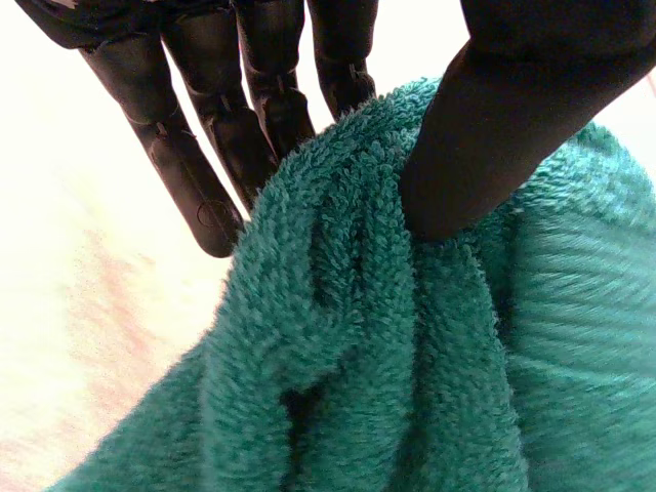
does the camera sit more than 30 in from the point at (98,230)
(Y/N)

N.

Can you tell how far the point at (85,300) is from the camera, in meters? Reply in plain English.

The point at (85,300) appears at a camera distance of 0.530 m.

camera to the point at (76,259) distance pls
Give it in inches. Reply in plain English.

The estimated depth of the point at (76,259) from the camera is 21.1 in.

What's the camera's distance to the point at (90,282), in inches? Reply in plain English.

From the lens, the point at (90,282) is about 21.2 in away.

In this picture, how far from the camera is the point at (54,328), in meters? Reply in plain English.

The point at (54,328) lies at roughly 0.504 m from the camera.

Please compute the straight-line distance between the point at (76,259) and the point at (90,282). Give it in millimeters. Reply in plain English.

As the crow flies, the point at (76,259) to the point at (90,282) is 36 mm.

